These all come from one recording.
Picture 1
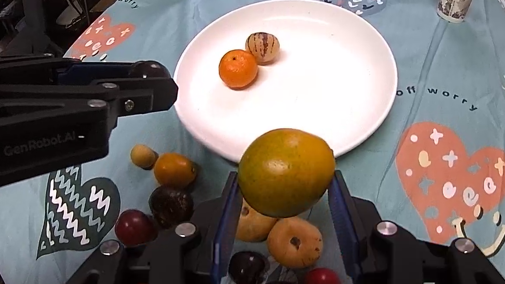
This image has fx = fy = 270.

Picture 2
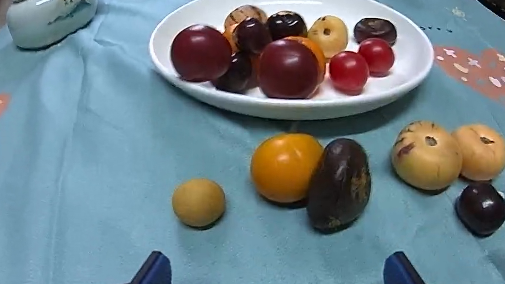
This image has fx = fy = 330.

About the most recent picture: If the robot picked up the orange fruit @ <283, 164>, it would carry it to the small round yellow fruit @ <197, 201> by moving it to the left in the frame.
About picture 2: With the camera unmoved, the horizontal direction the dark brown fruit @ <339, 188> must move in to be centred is left.
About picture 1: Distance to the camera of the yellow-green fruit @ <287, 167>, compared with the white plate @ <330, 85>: closer.
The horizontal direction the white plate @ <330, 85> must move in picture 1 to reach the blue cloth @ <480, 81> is right.
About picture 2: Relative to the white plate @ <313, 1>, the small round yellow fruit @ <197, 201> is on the left in the image.
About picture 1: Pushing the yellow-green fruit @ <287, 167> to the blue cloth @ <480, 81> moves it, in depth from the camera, farther
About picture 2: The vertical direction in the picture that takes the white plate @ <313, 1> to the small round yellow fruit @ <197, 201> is down.
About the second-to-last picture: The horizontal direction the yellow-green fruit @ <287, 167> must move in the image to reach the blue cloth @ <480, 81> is right.
